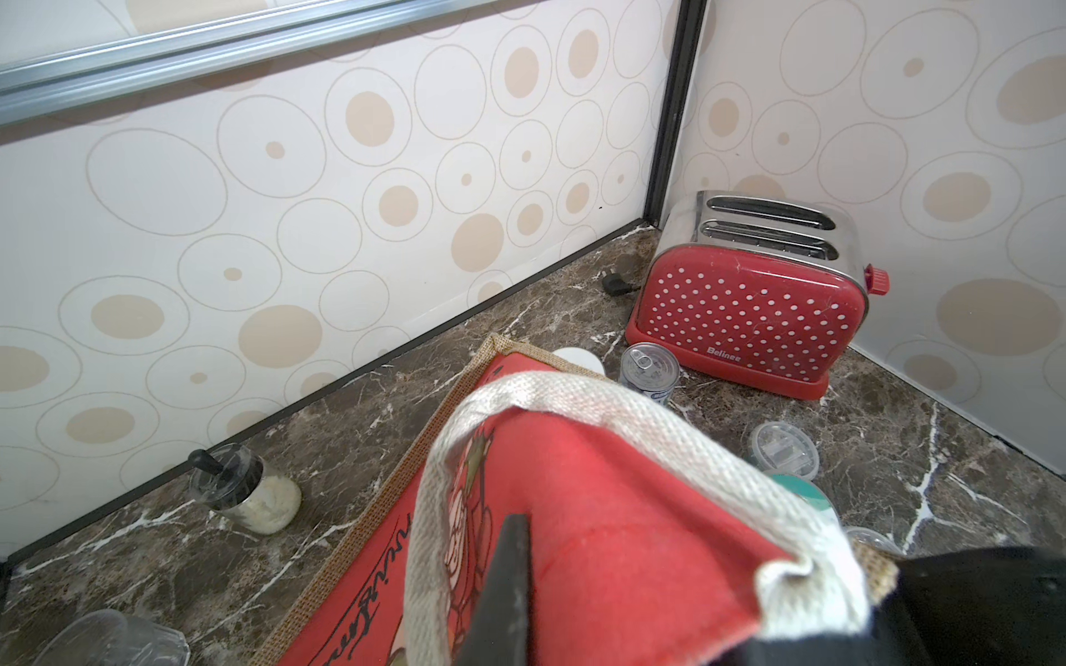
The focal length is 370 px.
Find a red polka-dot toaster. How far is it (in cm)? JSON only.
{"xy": [760, 285], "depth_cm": 44.2}
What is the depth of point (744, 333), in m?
0.490
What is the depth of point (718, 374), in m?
0.550
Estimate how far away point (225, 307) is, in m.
0.487
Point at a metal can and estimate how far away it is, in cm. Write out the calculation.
Location: (649, 373)
Endpoints: (622, 355), (677, 383)
Apparent size = √((677 - 622)² + (383 - 355)²) = 62 px
Physical size ≈ 7.6 cm
Depth = focal length × physical size / apparent size = 370 × 7.6 / 62 = 45.4 cm
